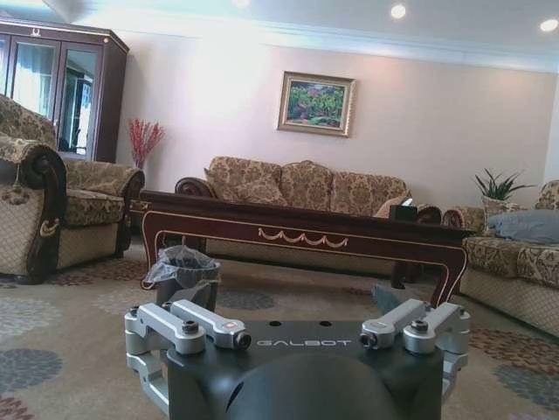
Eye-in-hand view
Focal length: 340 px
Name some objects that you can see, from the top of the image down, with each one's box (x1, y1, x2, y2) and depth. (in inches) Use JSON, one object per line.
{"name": "dark wood cabinet", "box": [0, 18, 128, 162], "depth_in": 139.3}
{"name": "framed painting", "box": [278, 72, 356, 137], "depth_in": 150.3}
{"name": "floral armchair", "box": [0, 95, 144, 284], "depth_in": 66.7}
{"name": "beige patterned cushion", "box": [0, 95, 56, 149], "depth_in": 84.2}
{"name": "red decorative branch", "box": [128, 118, 164, 169], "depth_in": 148.3}
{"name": "floral sofa", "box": [176, 157, 442, 275], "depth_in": 139.2}
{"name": "beige patterned cushion", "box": [209, 157, 281, 187], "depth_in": 139.4}
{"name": "beige patterned cushion", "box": [280, 160, 333, 211], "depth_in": 139.2}
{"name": "green potted plant", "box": [475, 169, 535, 201], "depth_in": 139.7}
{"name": "beige patterned cushion", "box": [330, 172, 408, 217], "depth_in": 137.1}
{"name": "beige patterned cushion", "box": [235, 176, 287, 206], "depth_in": 131.8}
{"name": "floral sofa", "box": [444, 180, 559, 337], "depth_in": 74.2}
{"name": "dark wood coffee table", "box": [132, 190, 472, 307], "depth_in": 69.6}
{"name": "beige patterned cushion", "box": [65, 190, 124, 227], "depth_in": 73.5}
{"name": "blue-gray pillow", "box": [487, 210, 559, 244], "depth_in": 82.9}
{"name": "beige patterned cushion", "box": [463, 236, 529, 278], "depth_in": 79.6}
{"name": "black trash can", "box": [145, 245, 220, 312], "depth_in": 46.0}
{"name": "clear plastic bag", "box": [145, 245, 221, 289], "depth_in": 53.5}

